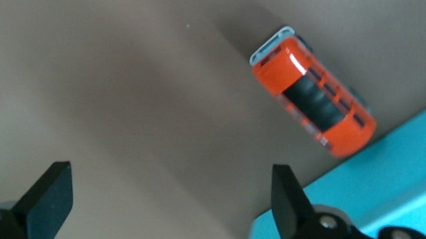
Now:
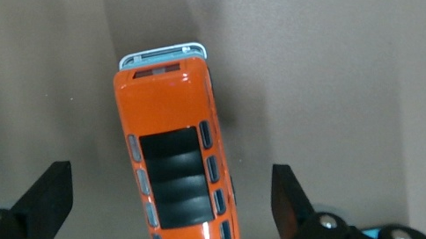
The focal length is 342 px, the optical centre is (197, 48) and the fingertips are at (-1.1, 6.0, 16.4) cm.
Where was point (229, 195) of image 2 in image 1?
[350, 98]
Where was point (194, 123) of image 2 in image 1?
[305, 71]
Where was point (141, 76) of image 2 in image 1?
[265, 63]
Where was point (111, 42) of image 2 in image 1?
[239, 53]
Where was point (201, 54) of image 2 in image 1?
[290, 33]
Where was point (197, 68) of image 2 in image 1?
[291, 43]
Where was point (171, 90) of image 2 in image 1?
[284, 60]
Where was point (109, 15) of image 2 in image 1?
[229, 39]
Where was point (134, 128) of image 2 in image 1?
[276, 90]
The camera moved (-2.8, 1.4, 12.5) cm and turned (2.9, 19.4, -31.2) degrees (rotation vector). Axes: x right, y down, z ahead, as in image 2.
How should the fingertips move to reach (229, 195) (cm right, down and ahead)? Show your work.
In image 1: (350, 98)
Lens distortion: small
Corrected for the turn = (350, 98) rotated by (-2.9, -19.4, 31.2) degrees = (183, 149)
Disparity in x = 183 − 229 = -46 px
Pixels from centre = 183 − 197 = -14 px
Depth = (focal length × move right − pixels from centre × move ahead) ÷ disparity = (342 × (-2.8) − (-14) × 12.5) ÷ (-46) = (-957.6 − (-175)) ÷ (-46) = -782.6 ÷ (-46) = 17.0 cm
Right of the camera = (x − centre x) × depth ÷ focal length = (229 − 197) × 17.0 ÷ 342 = 1.6 cm
Down from the camera = (y − centre y) × depth ÷ focal length = (195 − 48) × 17.0 ÷ 342 = 7.3 cm
From the fingertips = (right, down, depth) − fingertips = (1.6, 7.3, 17.0) − (-1.1, 6.0, 16.4) = (2.7, 1.3, 0.6) cm
Would the fingertips close on that exact spot? maybe
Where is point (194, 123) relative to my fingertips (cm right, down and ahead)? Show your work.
In image 1: (305, 71)
Lens distortion: small
Corrected for the turn = (305, 71) rotated by (-2.9, -19.4, 31.2) degrees = (161, 107)
Disparity in x = 161 − 194 = -33 px
Pixels from centre = 161 − 197 = -36 px
Depth = (focal length × move right − pixels from centre × move ahead) ÷ disparity = (342 × (-2.8) − (-36) × 12.5) ÷ (-33) = (-957.6 − (-450)) ÷ (-33) = -507.6 ÷ (-33) = 15.4 cm
Right of the camera = (x − centre x) × depth ÷ focal length = (194 − 197) × 15.4 ÷ 342 = -0.1 cm
Down from the camera = (y − centre y) × depth ÷ focal length = (123 − 48) × 15.4 ÷ 342 = 3.4 cm
From the fingertips = (right, down, depth) − fingertips = (-0.1, 3.4, 15.4) − (-1.1, 6.0, 16.4) = (1.0, -2.6, -1.0) cm
Would the fingertips close on that exact spot? no
